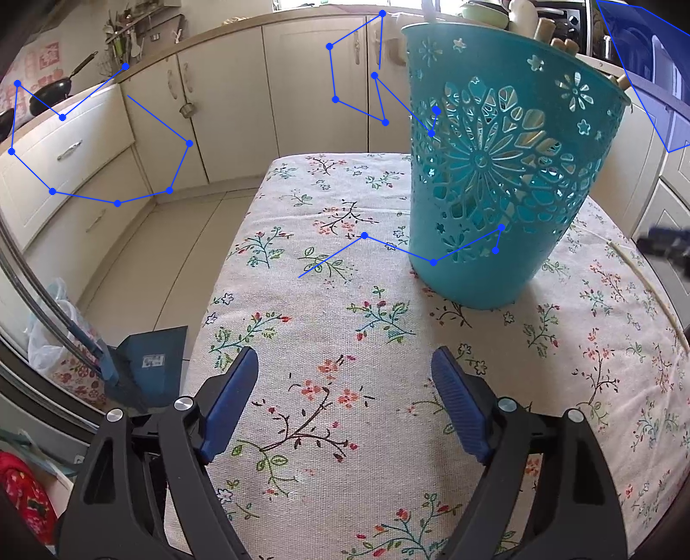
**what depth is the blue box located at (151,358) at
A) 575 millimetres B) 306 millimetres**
A) 575 millimetres

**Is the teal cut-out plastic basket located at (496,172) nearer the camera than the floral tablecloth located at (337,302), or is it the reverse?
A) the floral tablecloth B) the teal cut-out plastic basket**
B) the teal cut-out plastic basket

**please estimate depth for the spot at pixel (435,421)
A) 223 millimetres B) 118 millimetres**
B) 118 millimetres

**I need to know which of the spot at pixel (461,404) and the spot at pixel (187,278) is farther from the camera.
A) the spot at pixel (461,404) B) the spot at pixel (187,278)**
B) the spot at pixel (187,278)

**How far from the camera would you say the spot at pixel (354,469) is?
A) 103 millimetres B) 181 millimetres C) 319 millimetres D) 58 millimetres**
A) 103 millimetres

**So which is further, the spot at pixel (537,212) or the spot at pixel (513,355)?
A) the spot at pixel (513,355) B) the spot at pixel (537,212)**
A) the spot at pixel (513,355)

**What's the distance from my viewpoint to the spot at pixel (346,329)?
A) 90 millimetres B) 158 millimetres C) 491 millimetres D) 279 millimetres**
B) 158 millimetres

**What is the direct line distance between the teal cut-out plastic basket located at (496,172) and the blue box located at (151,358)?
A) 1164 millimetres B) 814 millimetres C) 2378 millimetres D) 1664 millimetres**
B) 814 millimetres

